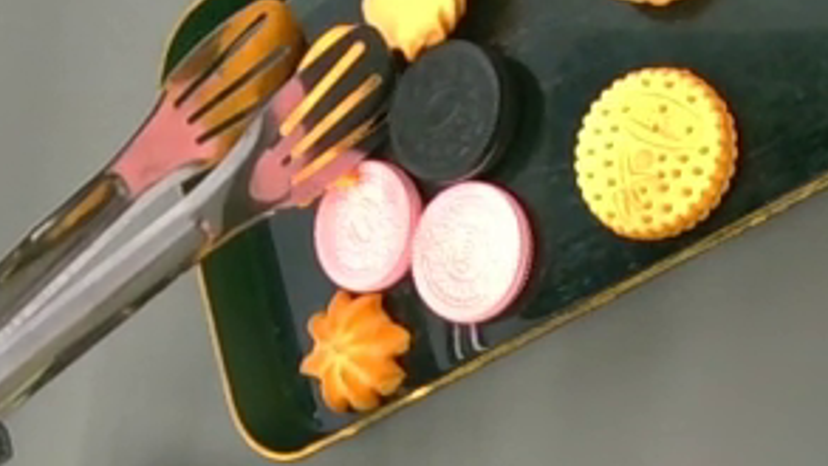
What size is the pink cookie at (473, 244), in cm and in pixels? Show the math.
Real size ≈ 4.4 cm
Edge pixels: (473, 182), (473, 323)
Size in pixels = 323 − 182 = 141 px
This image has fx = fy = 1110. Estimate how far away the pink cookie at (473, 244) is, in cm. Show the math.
Distance from the camera = focal length × real size ÷ size in pixels = 1110 × 4.4 ÷ 141 = 34.6 cm
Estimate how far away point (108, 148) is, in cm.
48.3
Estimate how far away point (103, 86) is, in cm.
48.9
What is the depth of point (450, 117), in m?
0.35
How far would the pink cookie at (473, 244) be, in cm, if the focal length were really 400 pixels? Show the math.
Distance from the camera = focal length × real size ÷ size in pixels = 400 × 4.4 ÷ 141 = 12.5 cm
